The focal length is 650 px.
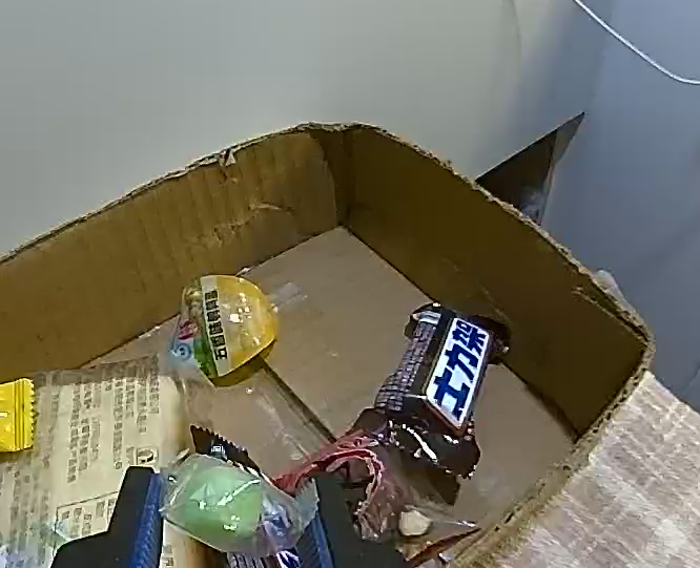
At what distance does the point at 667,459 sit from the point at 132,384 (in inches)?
7.86

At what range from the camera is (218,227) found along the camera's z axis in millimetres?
259

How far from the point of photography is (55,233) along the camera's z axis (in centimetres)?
21.3

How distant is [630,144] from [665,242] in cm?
10.7

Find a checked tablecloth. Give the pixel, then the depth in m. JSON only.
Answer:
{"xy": [693, 556], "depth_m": 0.197}

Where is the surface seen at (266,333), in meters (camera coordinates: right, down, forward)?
(-0.031, 0.018, 0.240)

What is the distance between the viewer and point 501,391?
24.1 centimetres

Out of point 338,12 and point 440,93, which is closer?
point 338,12

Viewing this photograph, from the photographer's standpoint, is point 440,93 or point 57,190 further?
point 440,93

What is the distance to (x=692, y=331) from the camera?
649mm

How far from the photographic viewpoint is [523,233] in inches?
8.72

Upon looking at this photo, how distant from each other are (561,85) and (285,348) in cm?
44.2

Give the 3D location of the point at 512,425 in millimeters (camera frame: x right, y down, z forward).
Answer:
(61, 51, 231)

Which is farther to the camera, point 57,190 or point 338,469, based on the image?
point 57,190

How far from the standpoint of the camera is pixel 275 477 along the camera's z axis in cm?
21.3

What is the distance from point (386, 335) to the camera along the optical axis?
257 mm

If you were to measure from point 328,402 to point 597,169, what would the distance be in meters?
0.542

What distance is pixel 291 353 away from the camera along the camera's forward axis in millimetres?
247
